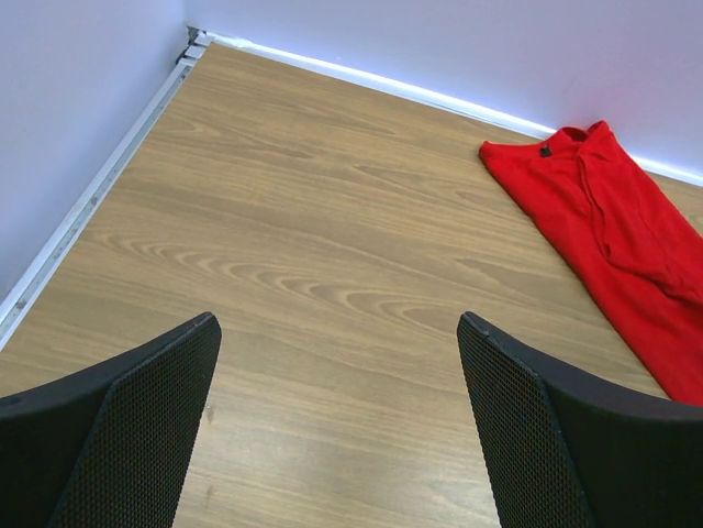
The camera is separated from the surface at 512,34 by 0.51 metres.
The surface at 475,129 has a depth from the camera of 0.57 metres.
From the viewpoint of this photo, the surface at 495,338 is 0.12 metres away.
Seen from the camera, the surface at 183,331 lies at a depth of 0.12 metres.
